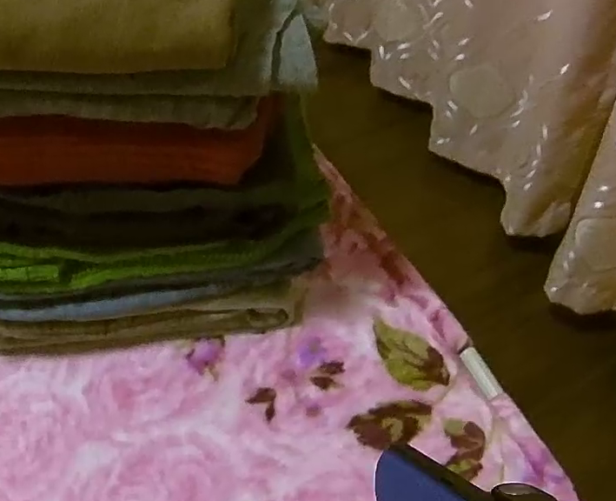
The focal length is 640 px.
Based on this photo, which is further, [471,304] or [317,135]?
[317,135]

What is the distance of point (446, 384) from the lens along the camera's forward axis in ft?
1.666

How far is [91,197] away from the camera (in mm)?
427

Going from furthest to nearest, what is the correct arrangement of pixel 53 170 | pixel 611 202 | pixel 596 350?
pixel 596 350 → pixel 611 202 → pixel 53 170

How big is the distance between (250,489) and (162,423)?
90 mm

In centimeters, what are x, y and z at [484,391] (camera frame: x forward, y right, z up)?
(51.5, 14.8, -11.1)

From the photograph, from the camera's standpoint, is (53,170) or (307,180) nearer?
(53,170)

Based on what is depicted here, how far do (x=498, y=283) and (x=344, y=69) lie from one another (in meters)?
0.671

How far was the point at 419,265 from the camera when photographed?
1240 mm

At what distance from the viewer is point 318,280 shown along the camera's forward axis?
22.31 inches

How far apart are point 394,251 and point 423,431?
185 millimetres

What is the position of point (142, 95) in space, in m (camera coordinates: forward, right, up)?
(0.385, -0.098, 0.096)

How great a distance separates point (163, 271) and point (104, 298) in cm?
5.5

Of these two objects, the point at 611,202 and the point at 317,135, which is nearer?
the point at 611,202

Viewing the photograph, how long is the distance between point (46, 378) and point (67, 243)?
5.21 inches

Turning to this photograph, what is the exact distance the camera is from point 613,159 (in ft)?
3.109

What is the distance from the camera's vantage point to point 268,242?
496 millimetres

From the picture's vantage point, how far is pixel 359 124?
1.466 metres

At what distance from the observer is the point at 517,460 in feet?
1.522

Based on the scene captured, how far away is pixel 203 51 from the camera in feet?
1.209

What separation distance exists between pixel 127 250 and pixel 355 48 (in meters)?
1.269

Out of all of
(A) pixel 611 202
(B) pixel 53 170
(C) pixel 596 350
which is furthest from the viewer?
(C) pixel 596 350

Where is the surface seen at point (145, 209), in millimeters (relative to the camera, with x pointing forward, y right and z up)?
(442, -111, 29)
